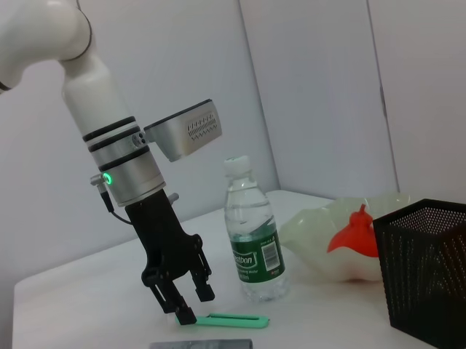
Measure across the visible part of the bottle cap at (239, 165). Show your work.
Actual span ≈ 3.0 cm
Edge pixels: (225, 169), (250, 163)
Span in the image = √((250 − 225)² + (169 − 163)²) = 26 px
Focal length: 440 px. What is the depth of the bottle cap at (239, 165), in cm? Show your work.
Distance = focal length × actual span / span in the image = 440 × 3.0 / 26 = 50.8 cm
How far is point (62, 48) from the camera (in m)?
0.42
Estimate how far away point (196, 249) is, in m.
0.50
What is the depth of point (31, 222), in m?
0.86
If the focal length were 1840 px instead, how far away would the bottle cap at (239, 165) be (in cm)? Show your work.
Distance = focal length × actual span / span in the image = 1840 × 3.0 / 26 = 212.3 cm
